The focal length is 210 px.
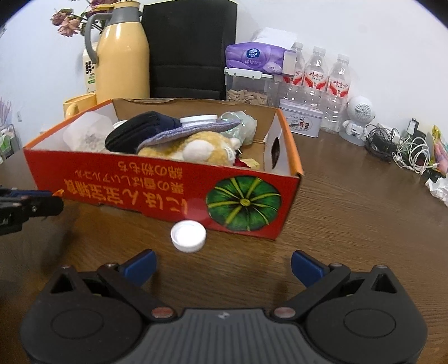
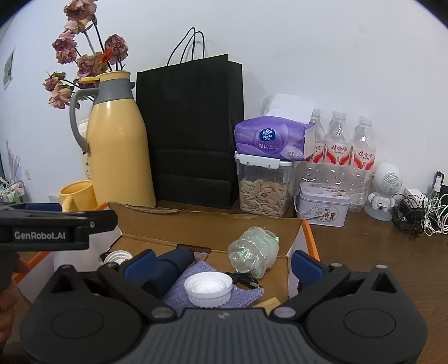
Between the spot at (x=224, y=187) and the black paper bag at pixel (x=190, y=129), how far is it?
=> Straight line: 14.6 centimetres.
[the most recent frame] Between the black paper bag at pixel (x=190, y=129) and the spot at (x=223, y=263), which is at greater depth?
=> The black paper bag at pixel (x=190, y=129), it's more distant.
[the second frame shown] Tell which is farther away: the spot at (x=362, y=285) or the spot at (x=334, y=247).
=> I'd go with the spot at (x=334, y=247).
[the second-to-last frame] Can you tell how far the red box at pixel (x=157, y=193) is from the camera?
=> I'd say 17.2 centimetres.
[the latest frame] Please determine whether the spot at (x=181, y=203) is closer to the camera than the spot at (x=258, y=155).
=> No.
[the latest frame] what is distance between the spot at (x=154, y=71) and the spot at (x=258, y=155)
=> Around 31.6 centimetres, point to point.
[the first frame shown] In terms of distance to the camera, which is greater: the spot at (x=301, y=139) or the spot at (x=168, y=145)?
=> The spot at (x=301, y=139) is deeper.
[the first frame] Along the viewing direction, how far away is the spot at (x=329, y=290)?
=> Approximately 6.6 centimetres.
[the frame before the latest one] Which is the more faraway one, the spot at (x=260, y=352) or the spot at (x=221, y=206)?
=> The spot at (x=221, y=206), by depth.
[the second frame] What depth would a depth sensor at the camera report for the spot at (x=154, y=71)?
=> Close to 40.0 centimetres.
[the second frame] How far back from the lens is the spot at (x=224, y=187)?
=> I'd say 44.1 centimetres.
